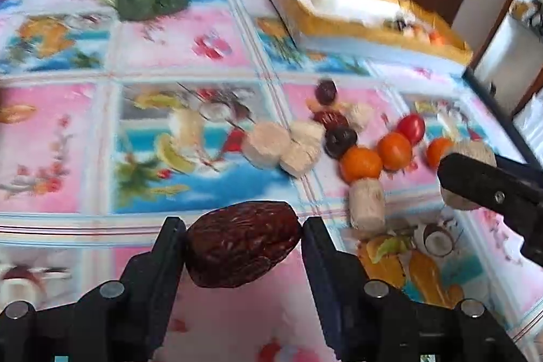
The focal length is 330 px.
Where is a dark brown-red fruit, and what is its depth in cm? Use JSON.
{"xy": [235, 243], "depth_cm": 10.2}
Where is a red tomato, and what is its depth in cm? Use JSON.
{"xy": [412, 127], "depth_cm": 27.1}
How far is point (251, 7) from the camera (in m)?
0.426
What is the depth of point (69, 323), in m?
0.062
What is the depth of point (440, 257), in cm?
20.9
